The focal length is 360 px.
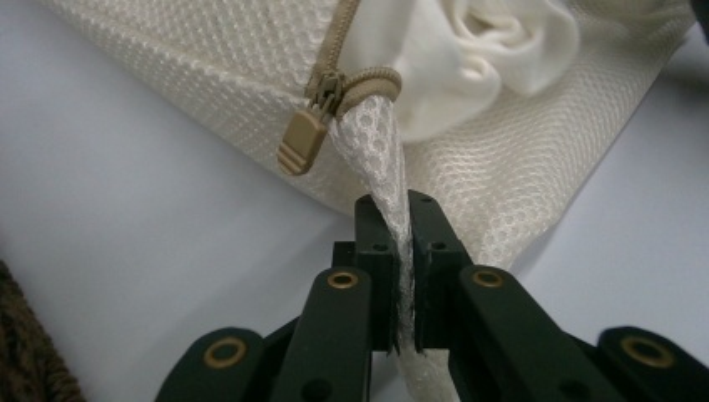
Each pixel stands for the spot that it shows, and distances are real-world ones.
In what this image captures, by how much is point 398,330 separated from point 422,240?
2.3 cm

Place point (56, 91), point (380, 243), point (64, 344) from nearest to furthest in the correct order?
1. point (380, 243)
2. point (64, 344)
3. point (56, 91)

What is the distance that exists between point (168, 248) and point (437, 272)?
0.09m

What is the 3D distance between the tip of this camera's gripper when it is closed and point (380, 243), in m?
0.03

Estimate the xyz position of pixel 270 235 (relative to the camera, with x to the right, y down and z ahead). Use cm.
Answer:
(-2.9, 1.2, 12.3)

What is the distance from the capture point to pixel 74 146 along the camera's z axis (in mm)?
141

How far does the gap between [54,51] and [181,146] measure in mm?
90

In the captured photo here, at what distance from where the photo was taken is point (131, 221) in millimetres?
125

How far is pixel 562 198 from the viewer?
132 millimetres

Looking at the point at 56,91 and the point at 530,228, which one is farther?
the point at 56,91

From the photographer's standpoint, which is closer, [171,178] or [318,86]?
[318,86]

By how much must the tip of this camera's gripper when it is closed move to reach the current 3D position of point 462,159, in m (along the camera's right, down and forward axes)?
(0.029, -0.022, 0.018)

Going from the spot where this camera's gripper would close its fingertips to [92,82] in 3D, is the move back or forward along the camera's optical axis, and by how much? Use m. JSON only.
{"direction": "forward", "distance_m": 0.044}

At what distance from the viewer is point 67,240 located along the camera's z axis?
12.2cm

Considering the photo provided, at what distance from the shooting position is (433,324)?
77mm

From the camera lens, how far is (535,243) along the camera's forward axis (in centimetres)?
12.9

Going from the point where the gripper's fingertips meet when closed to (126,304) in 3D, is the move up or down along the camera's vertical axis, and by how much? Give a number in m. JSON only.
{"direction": "down", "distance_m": 0.024}

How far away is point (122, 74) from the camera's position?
0.16m

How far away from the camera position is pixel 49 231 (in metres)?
0.12

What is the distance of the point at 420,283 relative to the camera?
0.08m

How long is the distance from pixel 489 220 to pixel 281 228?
6.8 centimetres

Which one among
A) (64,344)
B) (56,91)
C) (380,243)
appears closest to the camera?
(380,243)

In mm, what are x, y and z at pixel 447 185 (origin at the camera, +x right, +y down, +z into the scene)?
(31, -5, 122)

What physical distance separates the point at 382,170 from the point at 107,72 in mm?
147

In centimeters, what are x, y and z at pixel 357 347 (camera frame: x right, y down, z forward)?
(0.0, 2.2, 5.5)

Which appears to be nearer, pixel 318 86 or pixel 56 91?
pixel 318 86

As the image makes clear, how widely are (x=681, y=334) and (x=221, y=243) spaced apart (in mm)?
157
